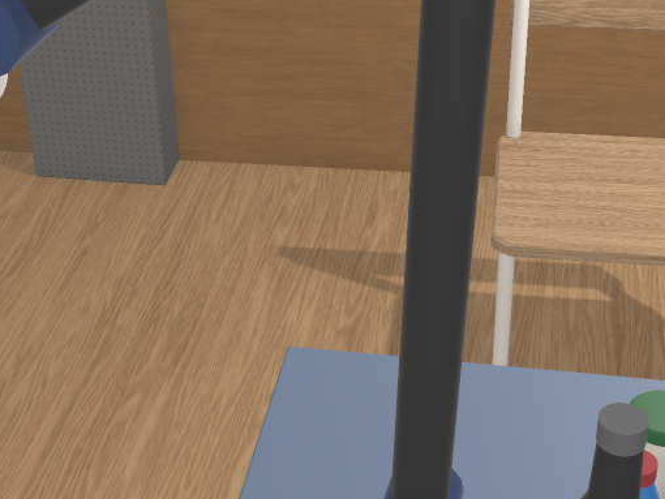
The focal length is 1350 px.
**Question:** From this vantage point, how far off is the point at <471, 482>?
(A) 2.62 m
(B) 3.85 m
(C) 1.78 m
(D) 1.21 m
**Answer:** (D)

**Question:** Which is the more distant of the point at <425, 463> and the point at <503, 143>?
(A) the point at <425, 463>
(B) the point at <503, 143>
**Answer:** (B)

**Question:** Estimate the distance between the camera and the point at <609, 435>.
(A) 1.85 m
(B) 1.23 m
(C) 0.81 m
(D) 2.80 m
**Answer:** (C)

**Question:** Can you tell me which is farther away, the point at <487, 459> or the point at <618, 215>?
(A) the point at <618, 215>
(B) the point at <487, 459>
**Answer:** (A)

**Question:** Let me check the distance from the point at <151, 349> to the point at <618, 215>.
(A) 3.16 m
(B) 2.18 m
(C) 1.03 m
(D) 1.50 m
**Answer:** (C)

